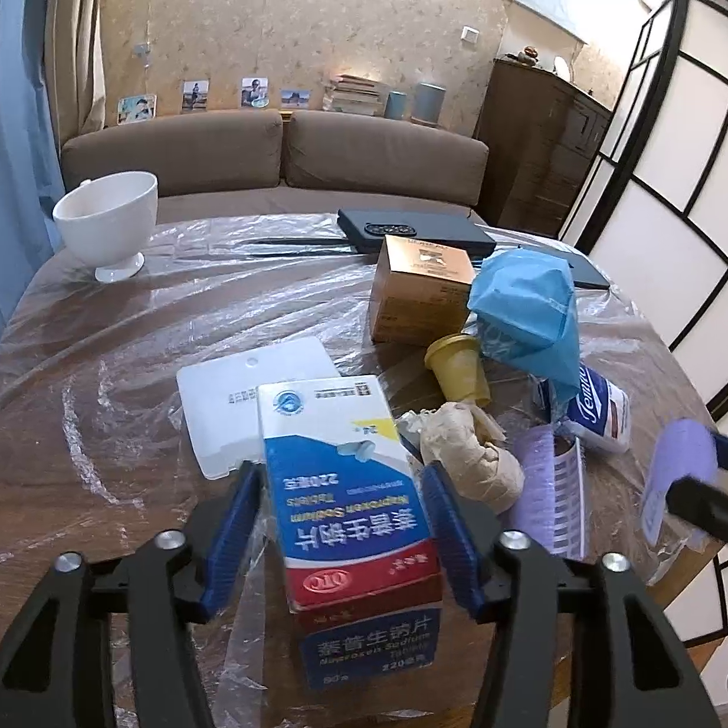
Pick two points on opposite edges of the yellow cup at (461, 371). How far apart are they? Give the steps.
True size ≈ 2.8 cm
Endpoints: (435, 378), (482, 367)
Apparent size = √((482 − 435)² + (378 − 367)²) = 48 px
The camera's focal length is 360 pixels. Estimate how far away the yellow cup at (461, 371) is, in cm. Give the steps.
Depth = focal length × true size ÷ apparent size = 360 × 2.8 ÷ 48 = 21.0 cm
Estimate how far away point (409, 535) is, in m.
0.095
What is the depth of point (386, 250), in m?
0.210
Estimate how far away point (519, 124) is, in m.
1.268
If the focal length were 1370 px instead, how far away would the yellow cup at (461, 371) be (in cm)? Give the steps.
Depth = focal length × true size ÷ apparent size = 1370 × 2.8 ÷ 48 = 79.9 cm
